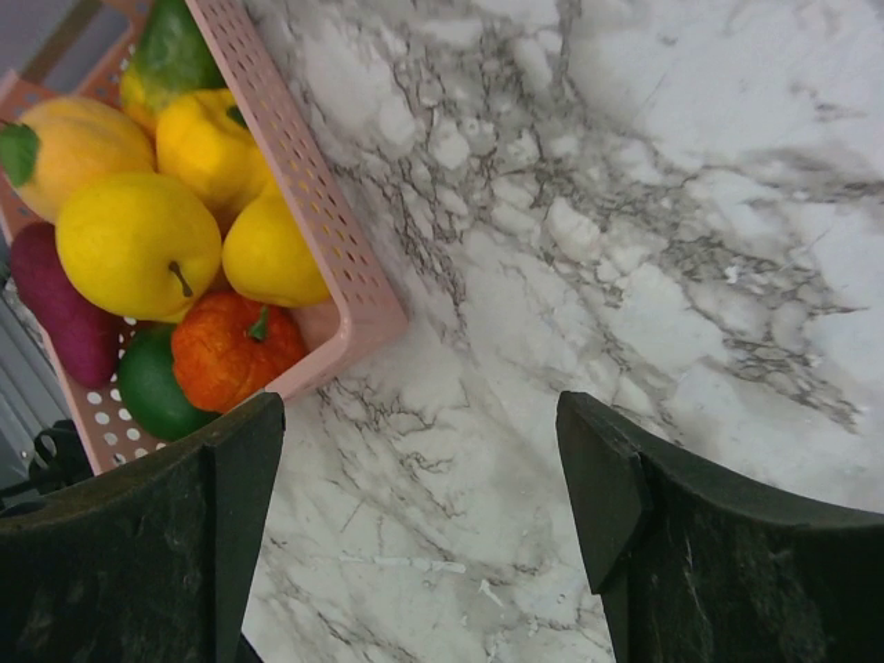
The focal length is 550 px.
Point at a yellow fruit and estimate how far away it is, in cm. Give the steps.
Location: (140, 241)
Edge pixels: (138, 174), (138, 318)
Apparent span = 318 - 174 = 144 px
Physical span ≈ 7.6 cm
Distance from the camera = focal length · physical span / apparent span = 550 · 7.6 / 144 = 29.0 cm
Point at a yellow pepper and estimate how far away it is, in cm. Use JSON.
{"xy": [207, 148], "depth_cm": 31.2}
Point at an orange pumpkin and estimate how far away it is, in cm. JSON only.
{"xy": [235, 344], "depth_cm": 31.3}
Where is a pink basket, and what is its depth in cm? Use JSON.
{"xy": [348, 328], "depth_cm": 26.0}
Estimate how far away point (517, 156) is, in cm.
31.4
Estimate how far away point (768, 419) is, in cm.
26.6
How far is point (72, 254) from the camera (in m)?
0.275
